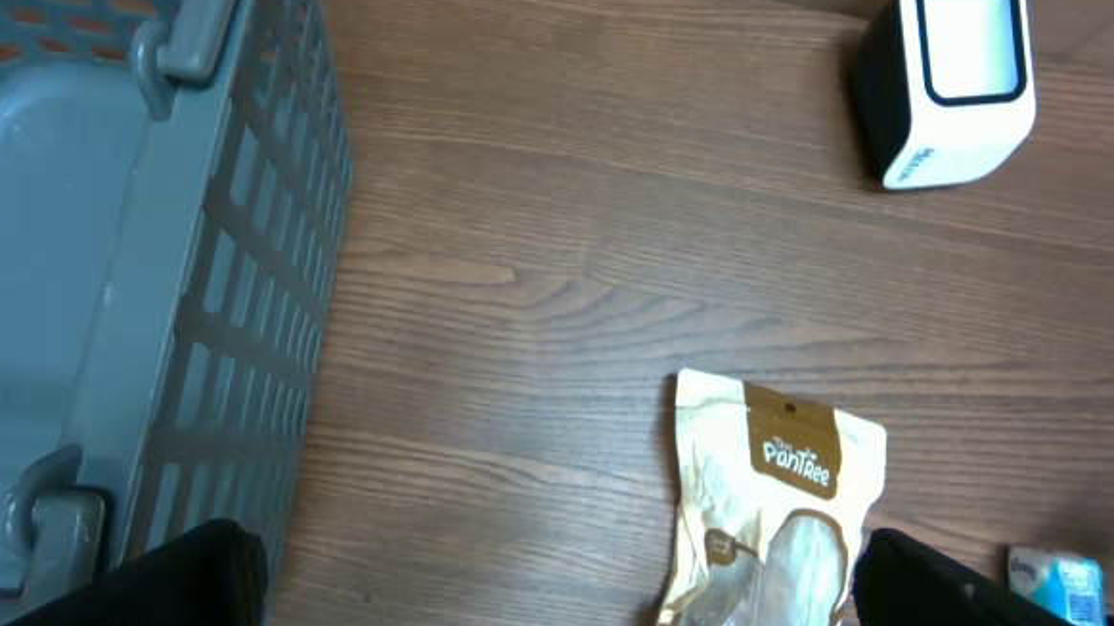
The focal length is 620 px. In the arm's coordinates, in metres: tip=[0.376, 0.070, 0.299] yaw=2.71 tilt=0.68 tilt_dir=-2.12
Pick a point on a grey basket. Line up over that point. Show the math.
Grey basket: pixel (196, 125)
Where the gripper would land: (502, 494)
Error right in the image ≈ -0.089 m
Error up in the image ≈ 0.100 m
Image right, in the arm's axes = (cos(yaw), sin(yaw)) = (cos(2.71), sin(2.71)) = (-0.908, 0.418)
Image up, in the arm's axes = (-sin(yaw), cos(yaw)) = (-0.418, -0.908)
Move = error right * image right + error up * image up = -0.089 * (-0.908, 0.418) + 0.100 * (-0.418, -0.908) = (0.039, -0.128) m
Target = tip + move = (0.376, 0.070) + (0.039, -0.128) = (0.415, -0.058) m
Distance to move = sqrt(0.039^2 + (-0.128)^2) = 0.134 m
Lined up to begin with (within 0.02 m)? 0.134 >= 0.02, so no
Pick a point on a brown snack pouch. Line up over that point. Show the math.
Brown snack pouch: pixel (783, 458)
Where the gripper would land: (502, 494)
Error right in the image ≈ 0.166 m
Error up in the image ≈ 0.024 m
Image right, in the arm's axes = (cos(yaw), sin(yaw)) = (cos(2.71), sin(2.71)) = (-0.908, 0.418)
Image up, in the arm's axes = (-sin(yaw), cos(yaw)) = (-0.418, -0.908)
Move = error right * image right + error up * image up = 0.166 * (-0.908, 0.418) + 0.024 * (-0.418, -0.908) = (-0.161, 0.048) m
Target = tip + move = (0.376, 0.070) + (-0.161, 0.048) = (0.215, 0.118) m
Distance to move = sqrt((-0.161)^2 + 0.048^2) = 0.168 m
Lined up to begin with (within 0.02 m)? 0.168 >= 0.02, so no
